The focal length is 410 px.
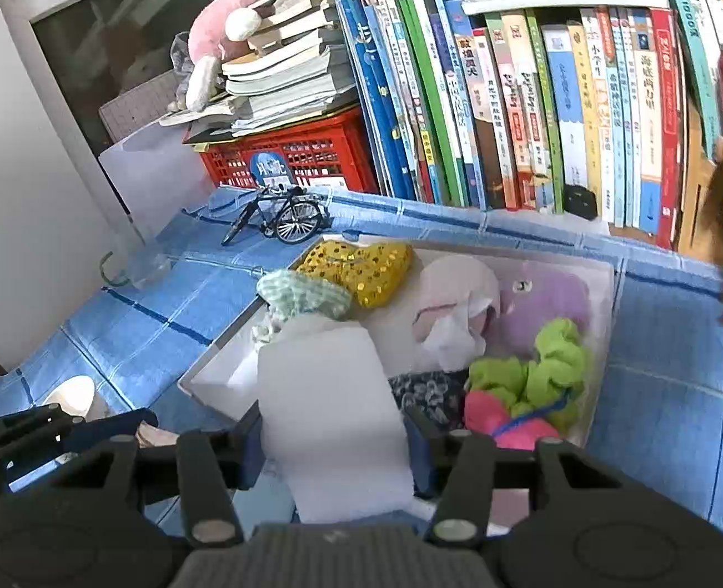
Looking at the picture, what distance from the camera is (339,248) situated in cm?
39.7

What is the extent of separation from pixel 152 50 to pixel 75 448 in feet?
2.34

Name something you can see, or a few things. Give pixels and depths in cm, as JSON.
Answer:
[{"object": "white box", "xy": [602, 286], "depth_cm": 26.8}]

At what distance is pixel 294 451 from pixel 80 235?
2.114 ft

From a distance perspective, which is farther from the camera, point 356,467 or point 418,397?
point 418,397

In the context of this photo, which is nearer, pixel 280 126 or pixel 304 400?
pixel 304 400

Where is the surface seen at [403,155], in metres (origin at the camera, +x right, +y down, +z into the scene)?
(0.052, -0.165, 0.472)

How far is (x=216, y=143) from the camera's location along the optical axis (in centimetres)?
58.9

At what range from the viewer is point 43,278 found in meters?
0.53

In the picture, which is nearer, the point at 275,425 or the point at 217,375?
the point at 275,425

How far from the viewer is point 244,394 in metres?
0.32

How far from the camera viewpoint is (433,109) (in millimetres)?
432

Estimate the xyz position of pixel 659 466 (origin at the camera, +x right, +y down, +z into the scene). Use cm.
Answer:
(18.0, 9.9, 18.3)

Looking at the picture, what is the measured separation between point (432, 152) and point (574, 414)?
34.4cm

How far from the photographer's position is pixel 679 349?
9.37 inches

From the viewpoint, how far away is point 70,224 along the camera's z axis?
545mm

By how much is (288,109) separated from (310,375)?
42.0 cm

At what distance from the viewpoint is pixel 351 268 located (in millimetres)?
365
